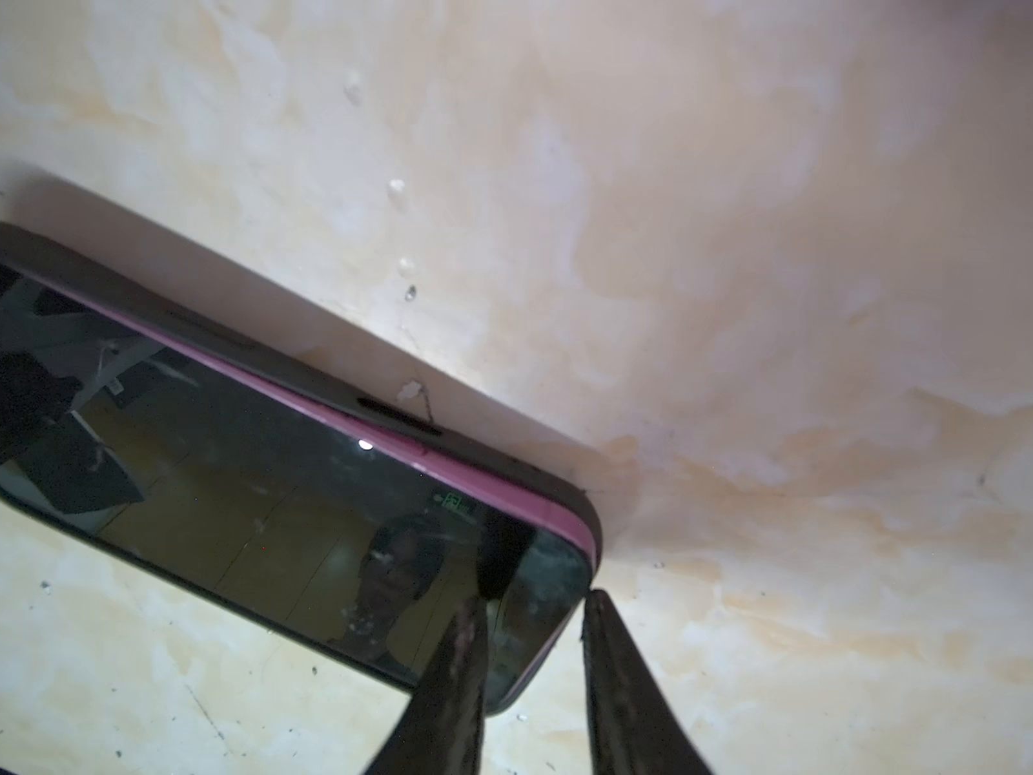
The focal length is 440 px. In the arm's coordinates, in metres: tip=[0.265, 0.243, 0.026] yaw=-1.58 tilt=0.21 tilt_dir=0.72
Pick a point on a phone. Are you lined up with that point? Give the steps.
Phone: pixel (168, 440)
Spot straight below the gripper: (528, 596)
Gap right in the picture ≈ -0.080 m
Gap up in the picture ≈ 0.033 m
Picture right, in the arm's axes = (cos(yaw), sin(yaw)) = (cos(-1.58), sin(-1.58)) = (-0.009, -1.000)
Picture up, in the arm's axes = (-sin(yaw), cos(yaw)) = (1.000, -0.009)
Move = gap right * picture right + gap up * picture up = -0.080 * (-0.009, -1.000) + 0.033 * (1.000, -0.009) = (0.034, 0.080) m
Goal = tip + move = (0.265, 0.243) + (0.034, 0.080) = (0.299, 0.323) m
Length of the move = sqrt(0.034^2 + 0.080^2) = 0.087 m
Lined up (within 0.02 m)? 0.087 >= 0.02, so no
